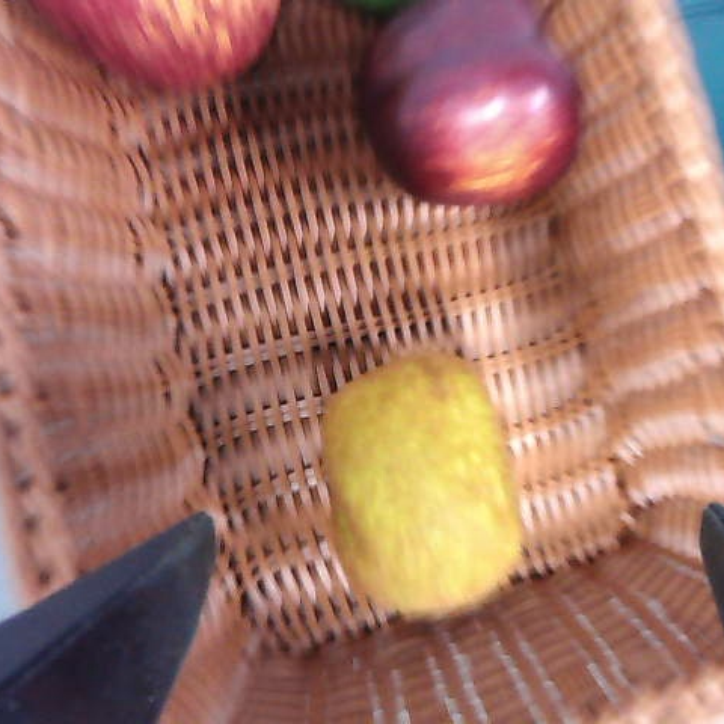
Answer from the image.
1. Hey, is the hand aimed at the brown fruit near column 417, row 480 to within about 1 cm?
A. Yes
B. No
B
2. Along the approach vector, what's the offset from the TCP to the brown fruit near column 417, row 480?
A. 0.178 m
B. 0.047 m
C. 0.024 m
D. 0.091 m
B
